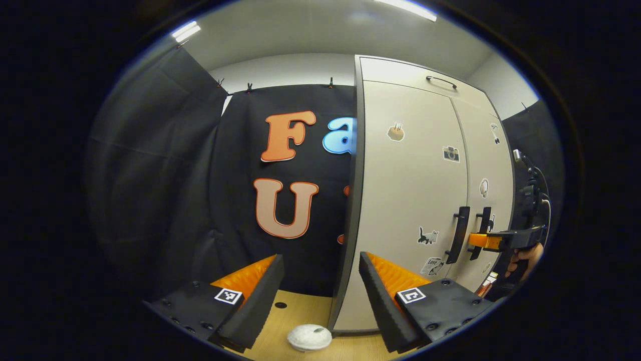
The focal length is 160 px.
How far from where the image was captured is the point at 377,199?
29.0cm

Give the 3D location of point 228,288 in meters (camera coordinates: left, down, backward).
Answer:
(0.063, 0.083, -0.073)

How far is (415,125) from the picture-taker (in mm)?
290

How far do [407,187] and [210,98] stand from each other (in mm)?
1047

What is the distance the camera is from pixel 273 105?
0.81 m

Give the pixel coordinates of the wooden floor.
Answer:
(300, 311)

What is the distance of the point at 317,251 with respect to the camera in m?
0.71

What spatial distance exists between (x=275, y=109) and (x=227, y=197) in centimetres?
61.6

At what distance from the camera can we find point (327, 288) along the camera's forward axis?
694mm

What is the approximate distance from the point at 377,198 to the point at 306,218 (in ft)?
1.63

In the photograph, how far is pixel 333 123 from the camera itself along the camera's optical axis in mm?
774

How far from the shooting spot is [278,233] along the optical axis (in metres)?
0.73

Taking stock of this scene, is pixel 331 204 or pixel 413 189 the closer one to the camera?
pixel 413 189

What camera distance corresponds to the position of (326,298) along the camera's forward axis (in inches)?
27.46

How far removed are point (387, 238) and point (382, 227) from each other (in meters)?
0.03

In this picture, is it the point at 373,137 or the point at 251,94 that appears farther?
the point at 251,94

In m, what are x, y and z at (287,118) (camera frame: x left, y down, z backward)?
(0.178, -0.396, -0.789)

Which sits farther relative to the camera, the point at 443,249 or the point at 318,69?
the point at 318,69
